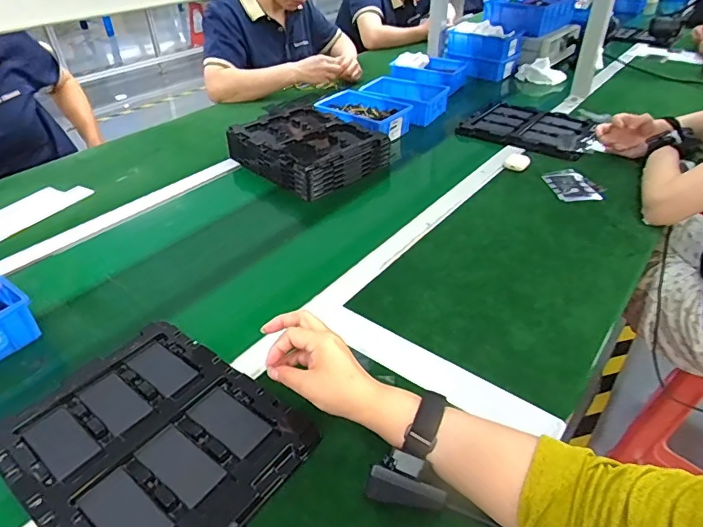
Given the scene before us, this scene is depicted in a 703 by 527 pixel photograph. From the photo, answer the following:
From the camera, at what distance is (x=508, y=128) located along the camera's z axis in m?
1.09

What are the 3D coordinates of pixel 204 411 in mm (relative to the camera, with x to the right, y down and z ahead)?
(-155, 156, 503)

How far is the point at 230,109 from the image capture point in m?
1.28

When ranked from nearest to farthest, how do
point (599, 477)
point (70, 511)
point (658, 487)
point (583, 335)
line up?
point (658, 487) → point (599, 477) → point (70, 511) → point (583, 335)

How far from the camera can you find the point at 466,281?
2.254 feet

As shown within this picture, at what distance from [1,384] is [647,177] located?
3.219 ft

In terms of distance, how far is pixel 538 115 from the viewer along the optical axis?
1.15 meters

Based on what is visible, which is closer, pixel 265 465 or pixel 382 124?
pixel 265 465

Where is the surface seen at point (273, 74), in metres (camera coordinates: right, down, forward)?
(-0.212, -0.512, 1.291)

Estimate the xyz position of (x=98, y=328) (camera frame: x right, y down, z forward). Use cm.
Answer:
(-33.2, 8.6, 62.6)

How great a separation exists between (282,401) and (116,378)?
197 mm

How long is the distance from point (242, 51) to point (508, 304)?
3.571ft

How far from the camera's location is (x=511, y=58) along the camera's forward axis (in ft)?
4.55

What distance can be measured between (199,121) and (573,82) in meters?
0.99

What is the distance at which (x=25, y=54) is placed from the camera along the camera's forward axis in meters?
1.07

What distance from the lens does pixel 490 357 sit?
0.57m

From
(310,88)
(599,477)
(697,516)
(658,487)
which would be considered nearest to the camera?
(697,516)

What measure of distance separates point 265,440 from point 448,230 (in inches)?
17.72

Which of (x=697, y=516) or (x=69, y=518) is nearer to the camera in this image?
(x=697, y=516)

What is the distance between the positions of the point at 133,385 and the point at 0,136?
844 mm

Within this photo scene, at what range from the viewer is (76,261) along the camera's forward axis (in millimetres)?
1002

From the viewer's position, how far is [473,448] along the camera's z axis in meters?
0.42

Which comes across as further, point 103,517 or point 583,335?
point 583,335
